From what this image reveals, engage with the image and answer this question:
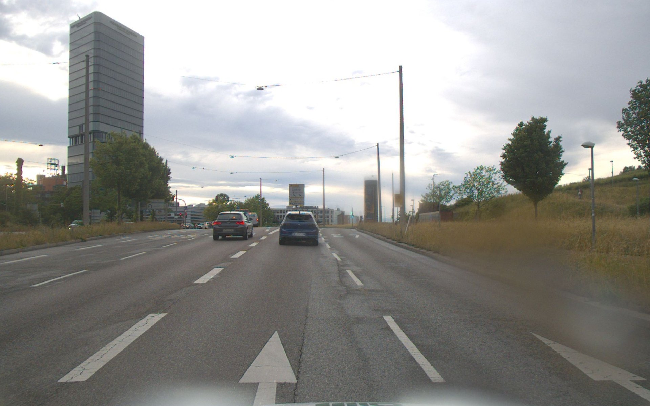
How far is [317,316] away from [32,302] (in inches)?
187

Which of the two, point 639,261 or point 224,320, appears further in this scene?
point 639,261

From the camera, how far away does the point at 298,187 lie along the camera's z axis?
2977 inches

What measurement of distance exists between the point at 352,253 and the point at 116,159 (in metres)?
36.2

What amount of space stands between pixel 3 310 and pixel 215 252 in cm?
1050

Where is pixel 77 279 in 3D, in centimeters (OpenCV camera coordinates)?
(-526, 159, 1138)

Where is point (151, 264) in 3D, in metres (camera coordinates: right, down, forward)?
(-4.75, 1.63, 14.51)

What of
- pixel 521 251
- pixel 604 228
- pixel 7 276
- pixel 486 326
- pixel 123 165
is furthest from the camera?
pixel 123 165

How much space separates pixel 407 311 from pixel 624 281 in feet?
11.7

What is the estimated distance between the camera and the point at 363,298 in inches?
349

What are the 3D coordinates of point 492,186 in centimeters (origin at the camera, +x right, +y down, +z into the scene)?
(1413, -107, 4773)

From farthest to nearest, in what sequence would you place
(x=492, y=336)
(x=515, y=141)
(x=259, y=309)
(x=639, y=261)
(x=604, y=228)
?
1. (x=515, y=141)
2. (x=604, y=228)
3. (x=639, y=261)
4. (x=259, y=309)
5. (x=492, y=336)

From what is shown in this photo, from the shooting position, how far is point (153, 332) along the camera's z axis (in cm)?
651

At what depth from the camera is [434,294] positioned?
9463mm

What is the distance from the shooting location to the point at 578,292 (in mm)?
9307

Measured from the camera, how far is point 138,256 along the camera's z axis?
17014mm

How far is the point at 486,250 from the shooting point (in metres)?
16.2

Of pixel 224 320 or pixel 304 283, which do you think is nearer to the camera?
pixel 224 320

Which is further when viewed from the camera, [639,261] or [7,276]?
[7,276]

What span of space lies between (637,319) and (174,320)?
6.16m

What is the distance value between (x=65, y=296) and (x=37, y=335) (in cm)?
301

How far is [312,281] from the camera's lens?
11.1 meters

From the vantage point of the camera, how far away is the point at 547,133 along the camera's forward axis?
1403 inches
